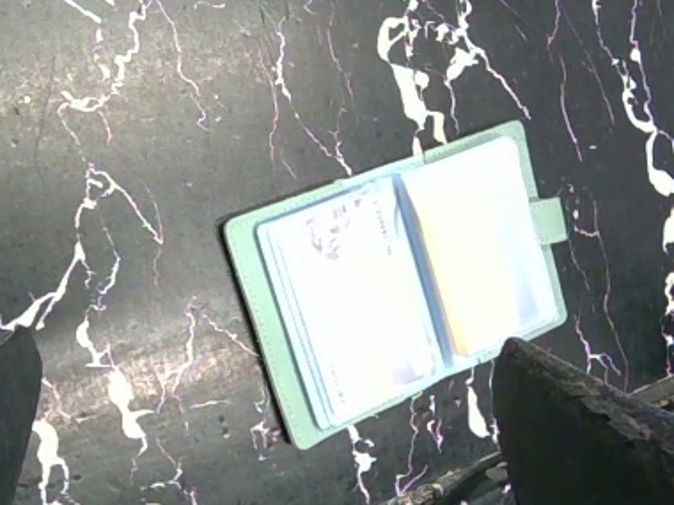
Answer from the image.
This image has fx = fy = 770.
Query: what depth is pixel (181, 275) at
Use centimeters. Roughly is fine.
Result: Pixel (181, 275) is at a depth of 31 cm.
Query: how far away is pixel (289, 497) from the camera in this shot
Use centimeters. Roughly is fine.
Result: From the lens, pixel (289, 497) is about 33 cm away.
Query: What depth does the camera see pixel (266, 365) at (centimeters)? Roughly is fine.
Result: Along the camera's viewing axis, pixel (266, 365) is 32 cm out.
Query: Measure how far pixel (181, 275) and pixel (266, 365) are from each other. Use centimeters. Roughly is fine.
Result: From pixel (181, 275) to pixel (266, 365) it is 5 cm.
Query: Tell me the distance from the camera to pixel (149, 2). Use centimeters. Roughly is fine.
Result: The estimated depth of pixel (149, 2) from the camera is 30 cm.
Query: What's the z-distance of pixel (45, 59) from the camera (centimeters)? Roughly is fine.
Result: From the viewpoint of this photo, pixel (45, 59) is 28 cm away.
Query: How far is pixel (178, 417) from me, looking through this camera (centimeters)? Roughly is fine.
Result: The distance between the camera and pixel (178, 417) comes out to 31 cm.
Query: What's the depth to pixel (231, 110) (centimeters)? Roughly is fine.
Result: The z-distance from the camera to pixel (231, 110) is 32 cm.
